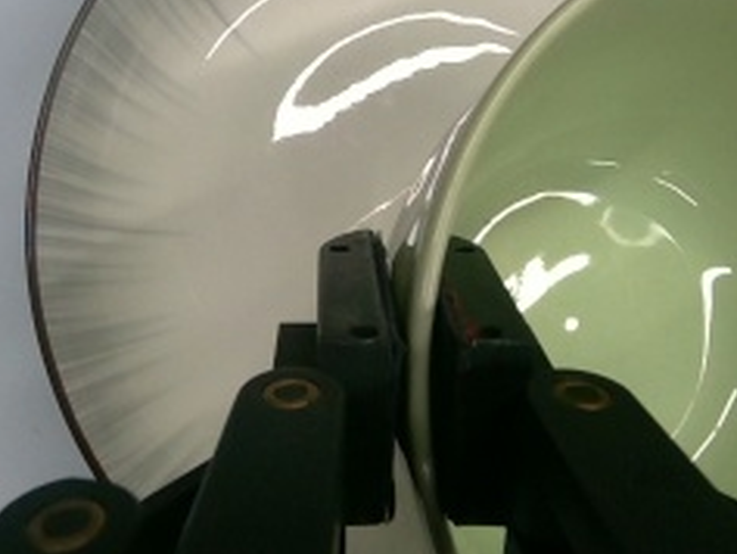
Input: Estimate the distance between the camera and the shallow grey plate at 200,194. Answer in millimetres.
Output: Roughly 147 mm
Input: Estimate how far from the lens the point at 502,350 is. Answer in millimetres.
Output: Roughly 76 mm
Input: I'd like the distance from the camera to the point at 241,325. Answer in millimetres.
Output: Roughly 147 mm
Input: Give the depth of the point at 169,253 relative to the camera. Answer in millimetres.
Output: Roughly 143 mm
